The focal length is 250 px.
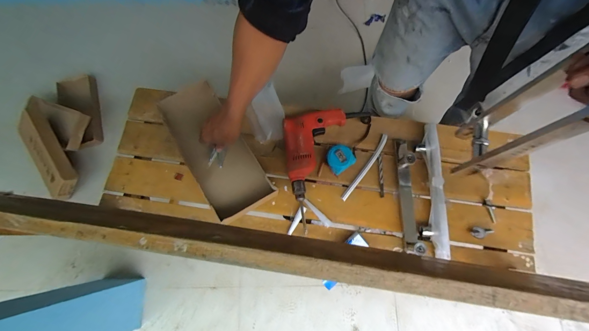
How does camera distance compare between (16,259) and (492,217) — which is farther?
(16,259)

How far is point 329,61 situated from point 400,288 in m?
1.212

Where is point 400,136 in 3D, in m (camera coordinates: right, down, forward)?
(0.283, -0.077, 0.681)

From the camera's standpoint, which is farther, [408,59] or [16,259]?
[16,259]

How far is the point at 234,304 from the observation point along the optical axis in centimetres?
98.3

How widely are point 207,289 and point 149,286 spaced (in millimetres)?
229

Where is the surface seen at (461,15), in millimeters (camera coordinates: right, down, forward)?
(292, -261, 443)

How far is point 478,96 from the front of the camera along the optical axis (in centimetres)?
47.3

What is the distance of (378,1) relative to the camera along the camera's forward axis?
4.477 feet

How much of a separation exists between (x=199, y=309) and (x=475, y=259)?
939 mm

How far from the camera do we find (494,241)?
63.4 centimetres

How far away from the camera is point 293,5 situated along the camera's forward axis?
1.126 ft

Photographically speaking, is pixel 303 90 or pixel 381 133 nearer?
pixel 381 133

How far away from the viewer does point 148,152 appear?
0.707m

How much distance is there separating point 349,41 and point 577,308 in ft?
4.219

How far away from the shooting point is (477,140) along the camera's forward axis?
0.518 metres

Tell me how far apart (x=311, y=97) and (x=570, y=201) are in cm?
122.4

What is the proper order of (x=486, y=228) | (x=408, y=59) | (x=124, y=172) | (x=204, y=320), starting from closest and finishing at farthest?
(x=408, y=59), (x=486, y=228), (x=124, y=172), (x=204, y=320)

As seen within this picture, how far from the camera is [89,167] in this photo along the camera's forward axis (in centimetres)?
106.7

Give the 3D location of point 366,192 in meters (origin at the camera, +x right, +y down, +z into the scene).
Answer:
(0.186, 0.068, 0.650)

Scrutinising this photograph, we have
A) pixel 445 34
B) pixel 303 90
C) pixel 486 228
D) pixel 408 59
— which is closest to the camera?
pixel 445 34

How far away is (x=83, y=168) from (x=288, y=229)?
958mm

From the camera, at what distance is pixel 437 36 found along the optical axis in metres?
0.493
